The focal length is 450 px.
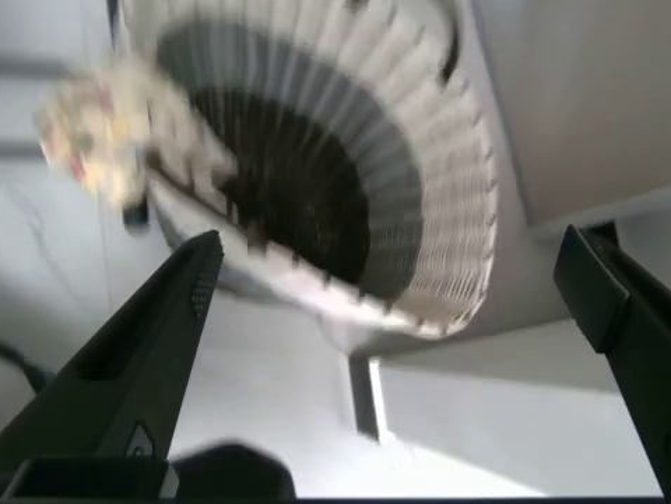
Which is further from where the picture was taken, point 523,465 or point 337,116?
point 337,116

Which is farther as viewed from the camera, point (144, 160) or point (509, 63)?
point (509, 63)

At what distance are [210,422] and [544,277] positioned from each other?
2.837ft

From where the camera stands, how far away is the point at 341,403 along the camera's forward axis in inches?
35.13

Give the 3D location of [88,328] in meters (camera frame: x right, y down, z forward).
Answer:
(-0.403, 0.125, 0.755)

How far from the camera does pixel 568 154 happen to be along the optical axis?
1.05 metres

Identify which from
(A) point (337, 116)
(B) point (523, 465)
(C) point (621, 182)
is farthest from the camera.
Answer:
(C) point (621, 182)

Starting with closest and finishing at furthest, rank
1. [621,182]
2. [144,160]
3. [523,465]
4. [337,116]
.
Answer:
[144,160] < [523,465] < [337,116] < [621,182]

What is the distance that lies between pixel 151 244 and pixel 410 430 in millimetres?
546

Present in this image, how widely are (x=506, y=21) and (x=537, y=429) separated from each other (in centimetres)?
105.2

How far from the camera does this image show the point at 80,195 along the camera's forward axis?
0.77 meters

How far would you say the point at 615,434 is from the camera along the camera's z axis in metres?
0.41

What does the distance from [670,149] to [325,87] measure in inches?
27.72

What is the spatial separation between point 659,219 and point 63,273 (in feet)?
4.05

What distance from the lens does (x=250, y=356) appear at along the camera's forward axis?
0.84 metres

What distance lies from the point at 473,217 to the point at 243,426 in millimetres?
555

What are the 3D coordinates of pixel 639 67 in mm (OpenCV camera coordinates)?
(626, -379, 892)

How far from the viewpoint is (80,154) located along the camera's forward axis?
0.36 m

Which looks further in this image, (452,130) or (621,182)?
(621,182)

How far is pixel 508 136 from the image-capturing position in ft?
3.89

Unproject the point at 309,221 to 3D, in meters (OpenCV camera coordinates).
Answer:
(-0.050, -0.061, 0.911)

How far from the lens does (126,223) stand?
0.80m

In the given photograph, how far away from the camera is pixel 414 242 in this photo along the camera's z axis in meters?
0.66
